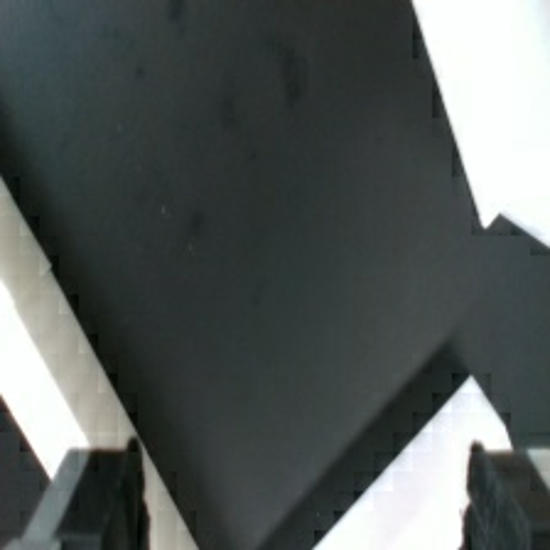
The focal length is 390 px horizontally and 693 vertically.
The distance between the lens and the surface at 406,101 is 183 mm.
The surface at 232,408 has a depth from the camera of 202 mm.
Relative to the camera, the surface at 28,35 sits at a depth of 169 mm.
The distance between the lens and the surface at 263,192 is 185 mm.
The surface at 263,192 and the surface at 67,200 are 91 mm apart.
